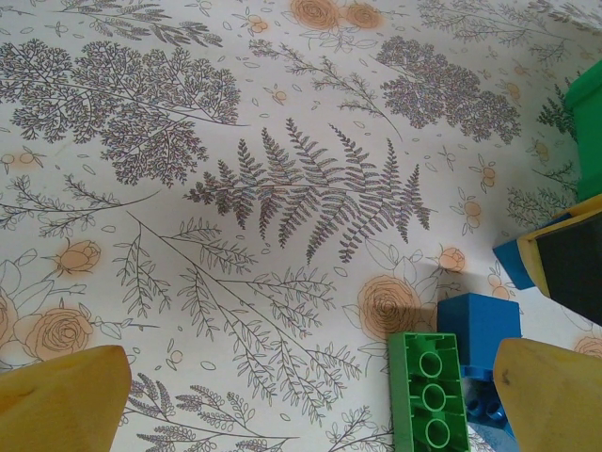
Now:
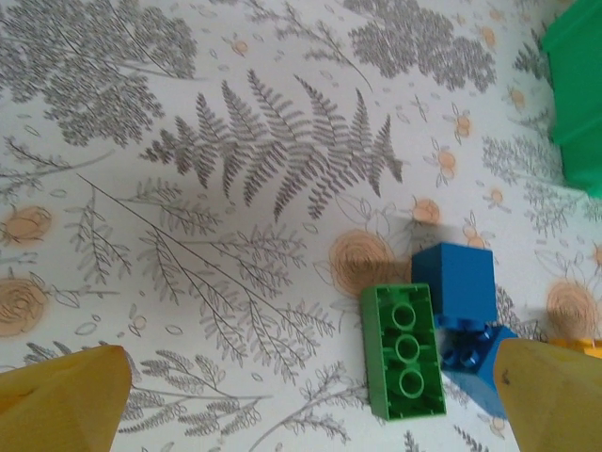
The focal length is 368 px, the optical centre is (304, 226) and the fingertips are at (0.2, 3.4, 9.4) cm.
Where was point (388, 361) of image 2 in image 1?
[415, 408]
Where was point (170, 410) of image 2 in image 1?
[201, 446]
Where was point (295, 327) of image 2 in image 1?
[323, 368]
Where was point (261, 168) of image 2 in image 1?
[295, 211]
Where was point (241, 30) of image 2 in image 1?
[281, 81]
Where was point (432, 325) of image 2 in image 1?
[458, 375]
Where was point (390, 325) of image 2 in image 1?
[417, 372]
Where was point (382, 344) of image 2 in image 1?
[409, 392]
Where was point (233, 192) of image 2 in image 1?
[269, 234]
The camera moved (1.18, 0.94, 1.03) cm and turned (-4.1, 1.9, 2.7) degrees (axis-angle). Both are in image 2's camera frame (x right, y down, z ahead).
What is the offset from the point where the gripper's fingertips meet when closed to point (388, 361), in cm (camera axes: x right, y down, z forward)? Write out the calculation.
Same point in image 1: (415, 408)
Lens distortion: small
Without the rotation = (415, 408) rotated by (4.1, -1.9, -2.7) degrees = (406, 370)
Parallax in x = 406 - 388 = 18 px
Pixels from centre = 406 - 304 = 102 px
Depth = (focal length * move right - pixels from centre * move ahead) / parallax = (368 * 1.18 - 102 * 1.03) / 18 = (434.24 - 105.06) / 18 = 329.18 / 18 = 18.3 cm
Right of the camera = (x - centre x) * depth / focal length = (388 - 304) * 18.3 / 368 = 4.2 cm
Down from the camera = (y - centre y) * depth / focal length = (361 - 226) * 18.3 / 368 = 6.7 cm
Offset = (right, down, depth) - fingertips = (4.2, 6.7, 18.3) - (0.2, 3.4, 9.4) = (4.0, 3.3, 8.9) cm
Between the fingers? no
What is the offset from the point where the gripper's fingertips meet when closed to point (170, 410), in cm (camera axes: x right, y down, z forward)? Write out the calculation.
Same point in image 1: (201, 446)
Lens distortion: small
Without the rotation = (201, 446) rotated by (4.1, -1.9, -2.7) degrees = (202, 418)
Parallax in x = 202 - 170 = 32 px
Pixels from centre = 202 - 304 = -102 px
Depth = (focal length * move right - pixels from centre * move ahead) / parallax = (368 * 1.18 - (-102) * 1.03) / 32 = (434.24 - (-105.06)) / 32 = 539.3 / 32 = 16.9 cm
Right of the camera = (x - centre x) * depth / focal length = (170 - 304) * 16.9 / 368 = -6.2 cm
Down from the camera = (y - centre y) * depth / focal length = (410 - 226) * 16.9 / 368 = 8.4 cm
Offset = (right, down, depth) - fingertips = (-6.2, 8.4, 16.9) - (0.2, 3.4, 9.4) = (-6.4, 5.0, 7.5) cm
Between the fingers? no
